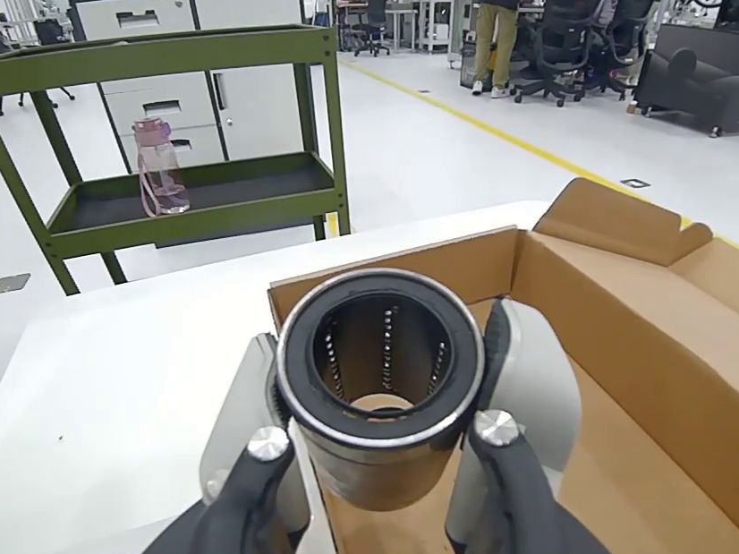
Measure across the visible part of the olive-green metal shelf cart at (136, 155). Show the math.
Real size ≈ 38.0 cm
Edges: (122, 39), (148, 242)
Size in pixels = √((148 - 122)² + (242 - 39)²) = 205 px
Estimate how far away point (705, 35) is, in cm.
266.4
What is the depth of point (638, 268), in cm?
37.4
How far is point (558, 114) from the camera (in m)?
3.26
